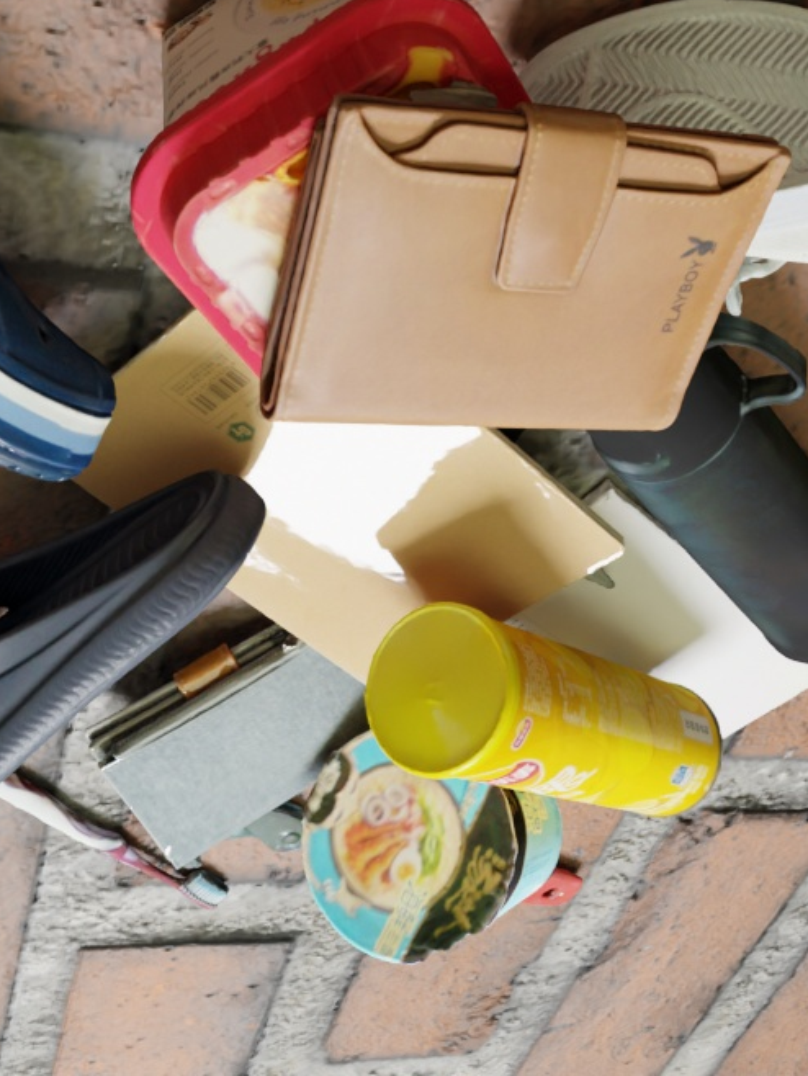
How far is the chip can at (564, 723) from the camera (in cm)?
68.3
